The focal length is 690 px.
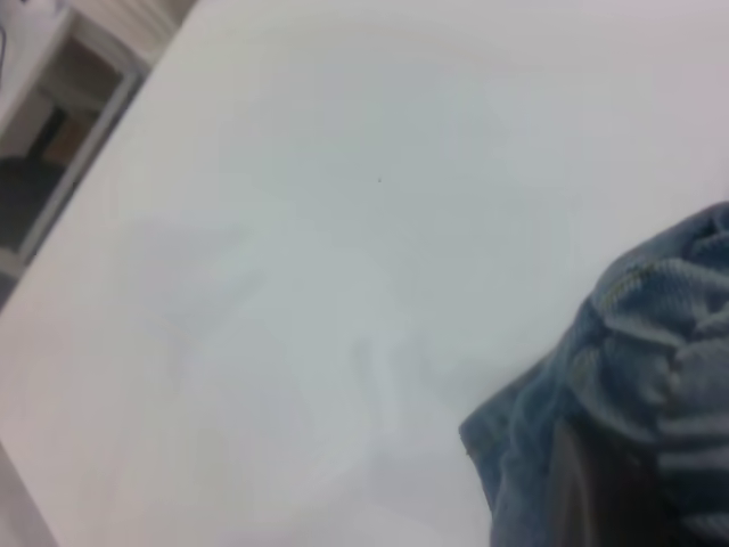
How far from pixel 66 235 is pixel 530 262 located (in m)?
0.520

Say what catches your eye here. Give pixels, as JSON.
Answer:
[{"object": "ruffled waistband", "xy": [673, 342]}]

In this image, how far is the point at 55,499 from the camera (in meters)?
0.532

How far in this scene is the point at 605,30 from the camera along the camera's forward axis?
1.310 feet

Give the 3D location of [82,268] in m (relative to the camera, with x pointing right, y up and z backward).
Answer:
(-0.260, 0.011, -0.659)

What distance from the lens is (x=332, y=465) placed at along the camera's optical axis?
1.287ft

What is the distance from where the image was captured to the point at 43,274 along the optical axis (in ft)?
2.318

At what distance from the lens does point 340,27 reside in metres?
0.568

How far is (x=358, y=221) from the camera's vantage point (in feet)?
1.511

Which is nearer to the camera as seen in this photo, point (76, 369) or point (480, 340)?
point (480, 340)

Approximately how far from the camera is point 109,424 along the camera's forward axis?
53.1 centimetres

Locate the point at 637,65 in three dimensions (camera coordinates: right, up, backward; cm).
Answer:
(15.0, 11.5, -37.7)

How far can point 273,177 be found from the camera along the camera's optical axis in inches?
21.21

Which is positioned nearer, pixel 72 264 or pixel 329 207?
pixel 329 207

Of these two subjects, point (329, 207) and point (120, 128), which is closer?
point (329, 207)

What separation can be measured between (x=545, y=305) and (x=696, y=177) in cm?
9.2

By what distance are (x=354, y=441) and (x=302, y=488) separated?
0.042 meters

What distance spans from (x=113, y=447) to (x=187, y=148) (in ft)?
0.897
